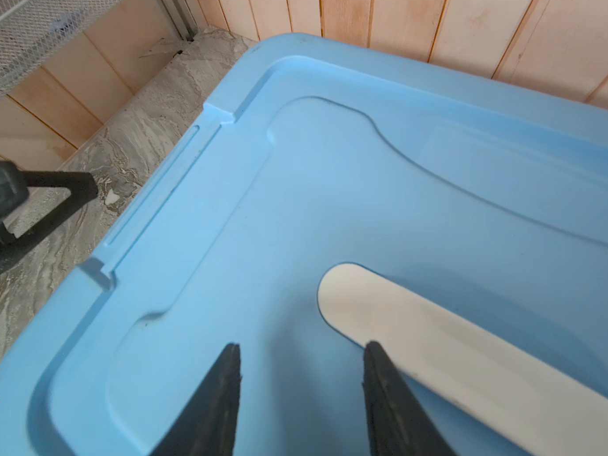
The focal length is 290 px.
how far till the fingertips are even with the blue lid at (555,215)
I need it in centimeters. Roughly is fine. roughly 3 centimeters
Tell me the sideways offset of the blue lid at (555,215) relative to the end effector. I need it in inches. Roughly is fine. 4 inches to the right
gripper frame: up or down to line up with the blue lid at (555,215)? up
